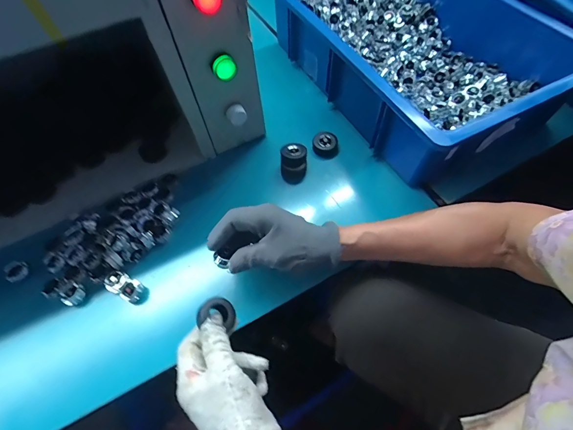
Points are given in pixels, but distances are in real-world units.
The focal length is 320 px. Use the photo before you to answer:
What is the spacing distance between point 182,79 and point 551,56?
0.589 metres

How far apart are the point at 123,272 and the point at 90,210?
110mm

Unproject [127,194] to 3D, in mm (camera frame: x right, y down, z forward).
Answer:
(-225, -29, 450)

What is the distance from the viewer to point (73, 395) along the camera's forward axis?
34.3cm

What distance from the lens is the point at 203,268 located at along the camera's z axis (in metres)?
0.407

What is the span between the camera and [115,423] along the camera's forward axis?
633mm

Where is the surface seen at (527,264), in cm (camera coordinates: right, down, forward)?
(23.9, 4.9, 31.6)

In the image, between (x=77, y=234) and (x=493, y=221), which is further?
(x=77, y=234)

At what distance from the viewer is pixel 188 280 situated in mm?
402

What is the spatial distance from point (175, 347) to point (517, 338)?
401mm

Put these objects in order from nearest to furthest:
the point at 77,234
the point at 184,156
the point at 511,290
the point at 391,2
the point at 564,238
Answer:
the point at 564,238
the point at 511,290
the point at 77,234
the point at 184,156
the point at 391,2

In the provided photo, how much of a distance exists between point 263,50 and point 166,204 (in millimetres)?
387

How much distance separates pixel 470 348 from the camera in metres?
0.395

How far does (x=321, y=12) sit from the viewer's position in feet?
1.816

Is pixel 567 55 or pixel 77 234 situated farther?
pixel 567 55

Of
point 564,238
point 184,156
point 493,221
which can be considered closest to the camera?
point 564,238

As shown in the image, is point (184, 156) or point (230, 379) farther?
point (184, 156)

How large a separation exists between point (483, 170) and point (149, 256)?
67.3 centimetres

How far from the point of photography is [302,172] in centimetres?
46.9

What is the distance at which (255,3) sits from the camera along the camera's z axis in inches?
34.33

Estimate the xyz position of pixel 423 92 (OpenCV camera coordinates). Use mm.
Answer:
(216, -193, 503)

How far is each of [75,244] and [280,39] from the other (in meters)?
0.501

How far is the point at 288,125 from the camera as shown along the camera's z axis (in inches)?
24.00
